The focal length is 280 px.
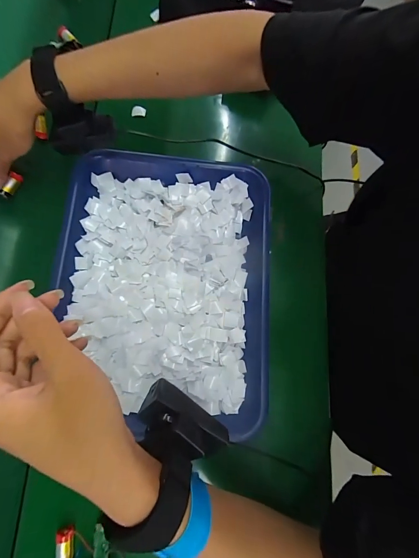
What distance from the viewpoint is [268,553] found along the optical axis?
21.3 cm

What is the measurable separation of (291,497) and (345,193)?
0.567 metres

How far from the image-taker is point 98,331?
12.57 inches

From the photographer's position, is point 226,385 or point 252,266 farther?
point 252,266

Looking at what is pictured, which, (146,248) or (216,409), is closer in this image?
(216,409)

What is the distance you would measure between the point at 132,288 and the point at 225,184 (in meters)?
0.185

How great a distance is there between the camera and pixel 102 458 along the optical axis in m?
0.157

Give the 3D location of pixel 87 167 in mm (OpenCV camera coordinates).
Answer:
(-158, -145, 359)

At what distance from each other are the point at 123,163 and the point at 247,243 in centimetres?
19.5

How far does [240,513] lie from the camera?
0.752 ft

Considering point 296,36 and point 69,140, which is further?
point 69,140

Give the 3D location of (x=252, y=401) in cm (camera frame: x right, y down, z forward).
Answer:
(4.9, 13.9, 31.2)

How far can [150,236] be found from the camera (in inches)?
13.85

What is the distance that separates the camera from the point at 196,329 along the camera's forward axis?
13.06 inches

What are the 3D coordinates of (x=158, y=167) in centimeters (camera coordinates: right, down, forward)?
(-6.8, -14.9, 36.7)

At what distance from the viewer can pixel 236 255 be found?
362mm

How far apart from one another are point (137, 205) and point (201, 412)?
0.860ft

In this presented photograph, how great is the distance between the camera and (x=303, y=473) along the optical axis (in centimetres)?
31.5

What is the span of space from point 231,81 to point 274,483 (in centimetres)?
43.8

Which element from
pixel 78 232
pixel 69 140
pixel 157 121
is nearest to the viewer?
pixel 69 140

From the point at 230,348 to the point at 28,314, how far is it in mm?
217

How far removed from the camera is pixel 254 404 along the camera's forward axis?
0.309 m

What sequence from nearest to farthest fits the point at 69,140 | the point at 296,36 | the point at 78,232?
1. the point at 296,36
2. the point at 69,140
3. the point at 78,232
